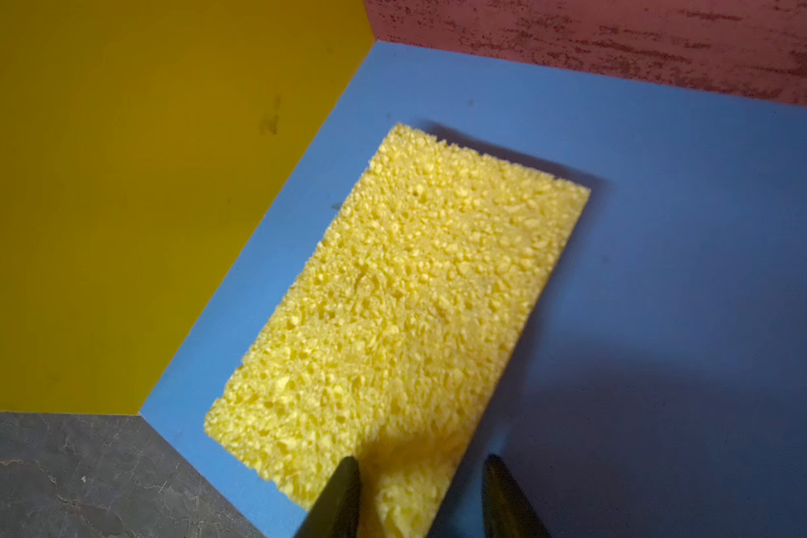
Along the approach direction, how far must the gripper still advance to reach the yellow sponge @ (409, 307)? 3.1 cm
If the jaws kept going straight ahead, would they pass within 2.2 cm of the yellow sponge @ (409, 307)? nope
